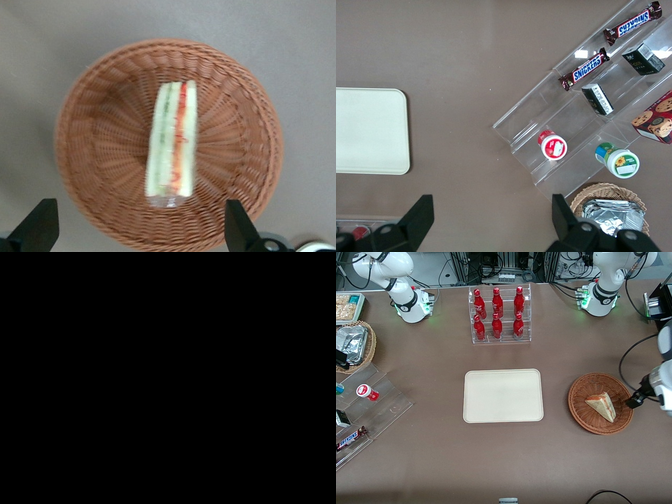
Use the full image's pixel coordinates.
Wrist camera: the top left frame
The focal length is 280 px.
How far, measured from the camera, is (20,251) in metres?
0.11

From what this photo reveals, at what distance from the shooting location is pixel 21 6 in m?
0.38

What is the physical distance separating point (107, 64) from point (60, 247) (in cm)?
32.7

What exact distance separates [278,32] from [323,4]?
64mm

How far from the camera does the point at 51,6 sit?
381 millimetres

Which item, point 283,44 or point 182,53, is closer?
point 182,53

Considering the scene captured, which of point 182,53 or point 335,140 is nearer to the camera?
point 182,53

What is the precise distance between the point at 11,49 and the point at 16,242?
14.38 inches

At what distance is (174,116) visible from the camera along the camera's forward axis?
334 mm

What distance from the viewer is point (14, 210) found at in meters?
0.47

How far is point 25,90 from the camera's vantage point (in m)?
0.41

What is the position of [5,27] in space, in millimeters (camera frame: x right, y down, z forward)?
(-231, -140, 392)

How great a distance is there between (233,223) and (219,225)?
287mm

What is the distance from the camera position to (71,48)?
1.291ft

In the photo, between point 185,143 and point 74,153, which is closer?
point 185,143

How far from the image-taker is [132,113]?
39.8 centimetres

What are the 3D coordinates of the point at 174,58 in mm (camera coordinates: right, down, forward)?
(8, -85, 353)
